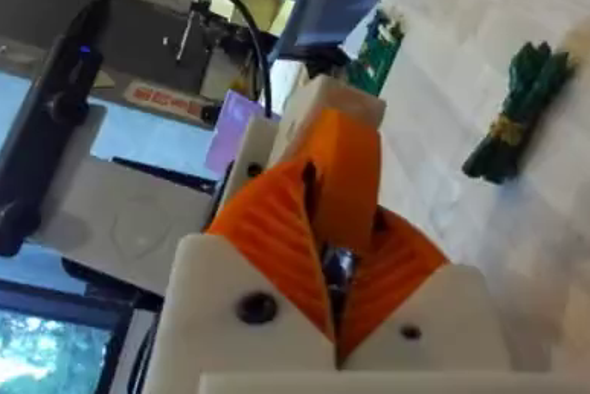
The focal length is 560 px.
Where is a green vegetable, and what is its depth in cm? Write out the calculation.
Position in the image: (520, 115)
Edges: (489, 181), (551, 48)
Span in the image = sqrt((551 - 489)^2 + (181 - 48)^2) = 147 px
True span ≈ 9.6 cm
Distance from the camera = focal length * true span / span in the image = 560 * 9.6 / 147 = 36.6 cm
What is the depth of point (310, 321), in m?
0.139
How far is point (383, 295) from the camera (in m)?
0.155
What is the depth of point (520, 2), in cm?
43.9
